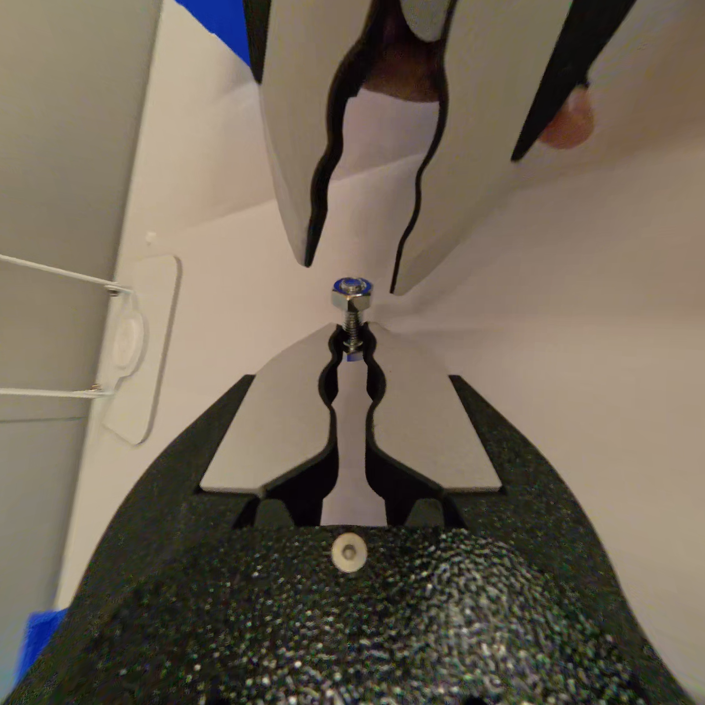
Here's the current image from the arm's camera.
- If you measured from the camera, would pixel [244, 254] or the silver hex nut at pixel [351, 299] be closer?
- The silver hex nut at pixel [351, 299]
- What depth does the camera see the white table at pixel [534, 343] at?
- ~141 mm
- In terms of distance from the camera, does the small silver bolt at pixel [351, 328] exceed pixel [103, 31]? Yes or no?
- No
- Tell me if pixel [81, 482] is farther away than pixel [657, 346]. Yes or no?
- Yes
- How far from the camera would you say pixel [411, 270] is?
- ~106 mm
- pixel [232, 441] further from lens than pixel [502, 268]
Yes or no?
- No
